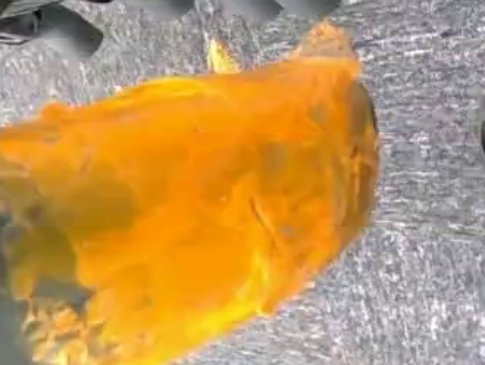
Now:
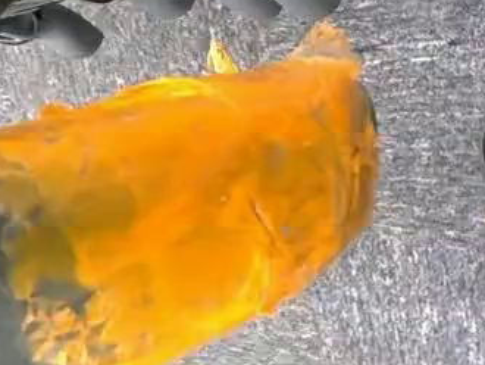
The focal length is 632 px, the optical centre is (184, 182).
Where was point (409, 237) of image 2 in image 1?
[413, 232]
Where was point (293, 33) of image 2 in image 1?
[285, 32]
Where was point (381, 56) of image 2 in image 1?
[374, 51]
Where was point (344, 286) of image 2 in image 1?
[351, 284]
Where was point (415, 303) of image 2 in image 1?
[422, 299]
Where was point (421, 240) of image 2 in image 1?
[424, 235]
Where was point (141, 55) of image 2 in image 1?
[138, 62]
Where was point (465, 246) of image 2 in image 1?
[469, 239]
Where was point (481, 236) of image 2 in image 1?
out of view
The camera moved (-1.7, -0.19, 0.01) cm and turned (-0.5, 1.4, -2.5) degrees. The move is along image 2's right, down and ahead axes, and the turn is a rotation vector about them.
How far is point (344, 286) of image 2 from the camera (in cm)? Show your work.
In image 1: (351, 284)
Lens distortion: small
Corrected for the turn = (351, 284) rotated by (0.5, -1.4, 2.5) degrees = (330, 285)
Shift in x = 330 - 344 = -14 px
Pixels from centre = 330 - 184 = 146 px
Depth = (focal length * move right - pixels from centre * move ahead) / shift = (632 * (-1.7) - 146 * 0.01) / (-14) = (-1074.4 - 1.46) / (-14) = -1075.86 / (-14) = 76.8 cm
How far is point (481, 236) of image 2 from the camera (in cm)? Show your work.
In image 1: out of view, so can't triangulate
Depth by eye ~ 63.8 cm
